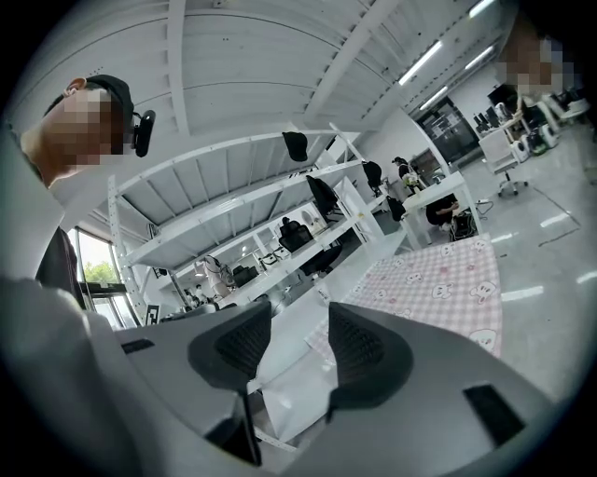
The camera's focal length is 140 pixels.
**Which one's further back, the point at 392,246 or the point at 274,365?**
The point at 392,246

**The point at 406,164 — depth?**
About 2.77 m

**What is the depth value of the point at 205,134?**
About 1.20 m

**How do the point at 283,112 and the point at 402,221 compare, which is closer to the camera?**
The point at 402,221

**How far is the point at 338,298 from me, looking through this camera?**
About 0.79 m

